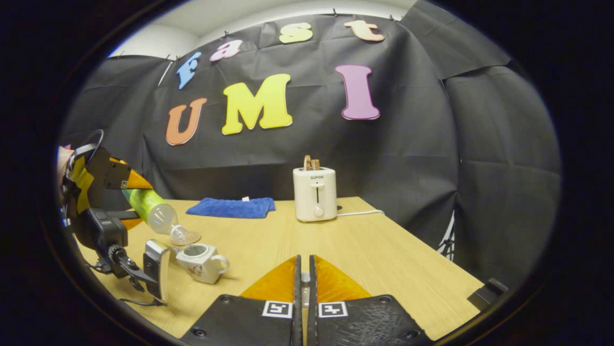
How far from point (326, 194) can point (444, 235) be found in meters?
0.74

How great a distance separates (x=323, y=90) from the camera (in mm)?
710

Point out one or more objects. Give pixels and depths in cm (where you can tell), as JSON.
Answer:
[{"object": "blue towel", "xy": [231, 207], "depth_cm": 64.2}, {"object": "cream toaster", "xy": [315, 193], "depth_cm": 49.5}, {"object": "teapot", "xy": [201, 261], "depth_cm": 17.9}, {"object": "bottle", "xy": [156, 214]}]

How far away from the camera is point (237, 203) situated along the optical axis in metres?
0.69

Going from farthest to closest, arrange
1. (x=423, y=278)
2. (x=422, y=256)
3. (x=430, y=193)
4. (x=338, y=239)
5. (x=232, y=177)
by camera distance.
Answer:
(x=232, y=177) → (x=430, y=193) → (x=338, y=239) → (x=422, y=256) → (x=423, y=278)

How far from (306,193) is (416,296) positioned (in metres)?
0.41

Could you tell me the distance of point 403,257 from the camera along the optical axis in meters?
0.25

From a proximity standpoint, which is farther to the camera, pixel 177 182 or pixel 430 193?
pixel 177 182

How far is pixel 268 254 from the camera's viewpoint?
0.32m

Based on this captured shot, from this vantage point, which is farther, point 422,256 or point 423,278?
point 422,256

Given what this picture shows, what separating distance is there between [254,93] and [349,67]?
483mm

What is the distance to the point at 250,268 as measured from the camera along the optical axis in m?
0.25

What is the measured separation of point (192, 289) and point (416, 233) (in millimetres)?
893

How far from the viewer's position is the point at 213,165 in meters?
0.82

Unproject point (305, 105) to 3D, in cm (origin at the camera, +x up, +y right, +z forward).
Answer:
(34.7, -0.7, 73.3)

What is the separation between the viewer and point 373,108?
0.67 metres

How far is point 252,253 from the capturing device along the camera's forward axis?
31.6cm

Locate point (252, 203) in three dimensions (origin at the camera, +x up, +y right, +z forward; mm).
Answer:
(-144, -232, 701)
